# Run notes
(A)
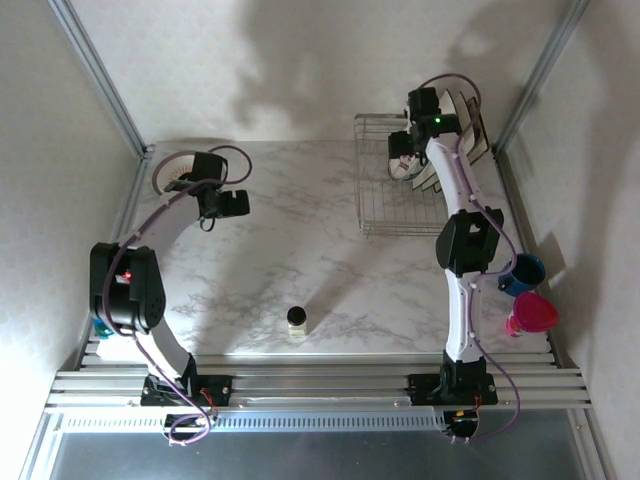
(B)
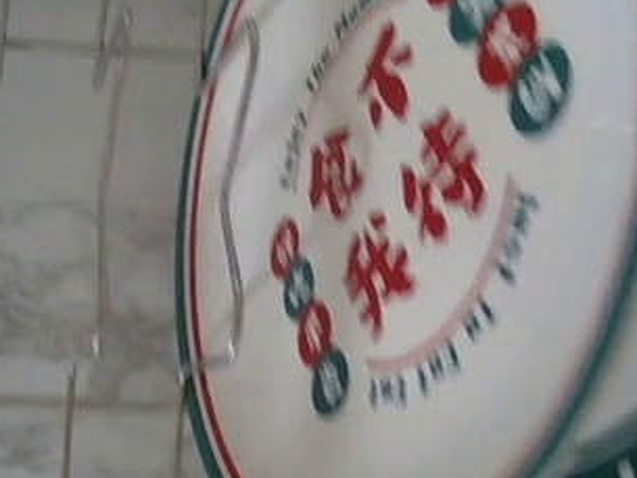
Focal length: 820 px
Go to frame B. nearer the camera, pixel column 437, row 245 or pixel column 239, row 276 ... pixel column 437, row 245
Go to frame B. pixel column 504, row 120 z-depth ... 15 centimeters
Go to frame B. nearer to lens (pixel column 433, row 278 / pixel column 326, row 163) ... pixel column 433, row 278
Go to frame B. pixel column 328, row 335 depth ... 19 centimeters
